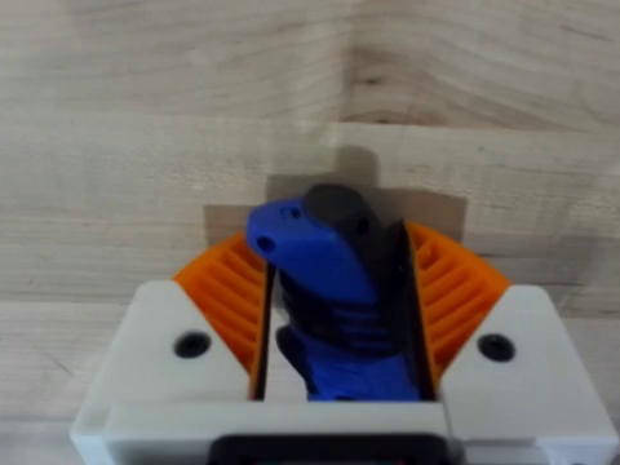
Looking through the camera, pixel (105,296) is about 0.223 m away.
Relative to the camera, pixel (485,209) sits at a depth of 0.194 m.
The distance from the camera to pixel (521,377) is 0.114 m.
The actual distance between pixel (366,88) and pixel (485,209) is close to 0.072 m.
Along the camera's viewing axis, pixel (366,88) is 0.171 m out.
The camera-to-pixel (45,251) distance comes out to 0.211 m.
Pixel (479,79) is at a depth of 0.167 m.
